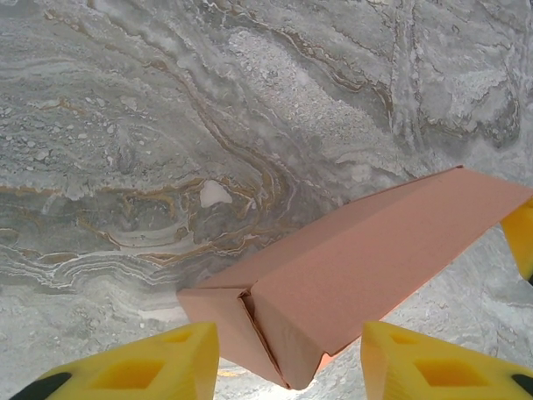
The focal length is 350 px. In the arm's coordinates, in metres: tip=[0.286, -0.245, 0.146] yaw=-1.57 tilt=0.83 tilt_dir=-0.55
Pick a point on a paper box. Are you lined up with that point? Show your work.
Paper box: pixel (289, 306)
Spot straight below the gripper: (184, 316)
Error right in the picture ≈ 0.012 m
Error up in the picture ≈ 0.009 m
Picture right, in the arm's axes = (cos(yaw), sin(yaw)) = (cos(-1.57), sin(-1.57)) = (0.001, -1.000)
Picture up, in the arm's axes = (-sin(yaw), cos(yaw)) = (1.000, 0.001)
Move = error right * picture right + error up * picture up = 0.012 * (0.001, -1.000) + 0.009 * (1.000, 0.001) = (0.009, -0.012) m
Goal = tip + move = (0.286, -0.245) + (0.009, -0.012) = (0.295, -0.257) m
Length of the move = sqrt(0.009^2 + (-0.012)^2) = 0.015 m
Lined up (within 0.02 m)? 0.015 < 0.02, so yes
